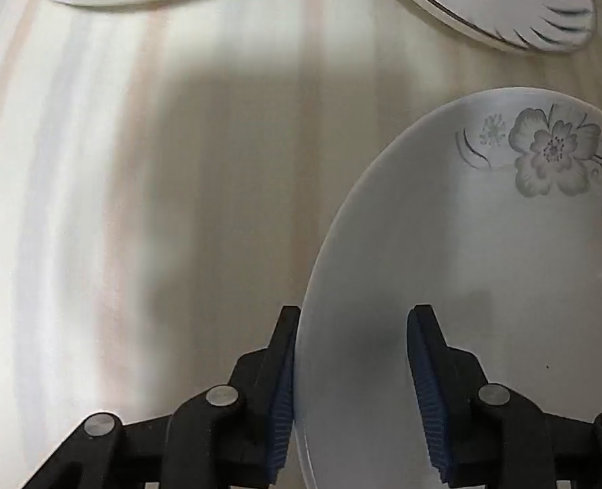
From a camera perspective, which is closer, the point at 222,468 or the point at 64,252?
the point at 222,468

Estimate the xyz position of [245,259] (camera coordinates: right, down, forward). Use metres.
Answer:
(-0.024, 0.007, 0.182)

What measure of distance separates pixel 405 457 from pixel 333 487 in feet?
0.101

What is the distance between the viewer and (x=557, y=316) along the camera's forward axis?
0.165m

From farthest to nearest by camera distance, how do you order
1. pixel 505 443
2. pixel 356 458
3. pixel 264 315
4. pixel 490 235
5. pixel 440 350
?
pixel 264 315
pixel 490 235
pixel 356 458
pixel 440 350
pixel 505 443

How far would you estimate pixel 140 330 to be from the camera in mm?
172

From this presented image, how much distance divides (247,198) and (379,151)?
0.068m

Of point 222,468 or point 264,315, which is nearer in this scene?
point 222,468

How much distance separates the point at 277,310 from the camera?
0.182m

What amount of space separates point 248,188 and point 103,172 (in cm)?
7.1

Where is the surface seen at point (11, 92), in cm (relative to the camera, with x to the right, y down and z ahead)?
(-15.9, -7.5, 17.3)

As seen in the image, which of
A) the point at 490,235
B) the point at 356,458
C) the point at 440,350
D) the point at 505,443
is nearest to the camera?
the point at 505,443

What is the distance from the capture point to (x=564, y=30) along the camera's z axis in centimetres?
22.2

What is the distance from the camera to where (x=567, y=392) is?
0.158 metres

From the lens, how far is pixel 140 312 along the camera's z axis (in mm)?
173

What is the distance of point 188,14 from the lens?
0.629 ft

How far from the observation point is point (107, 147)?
178 millimetres

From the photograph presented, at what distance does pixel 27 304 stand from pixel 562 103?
0.853 ft

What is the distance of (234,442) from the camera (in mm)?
76

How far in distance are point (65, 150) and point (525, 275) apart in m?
0.222

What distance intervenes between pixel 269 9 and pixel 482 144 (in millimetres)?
136

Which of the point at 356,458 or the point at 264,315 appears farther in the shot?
the point at 264,315

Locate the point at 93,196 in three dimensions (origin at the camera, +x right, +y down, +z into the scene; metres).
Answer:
(-0.097, -0.020, 0.175)
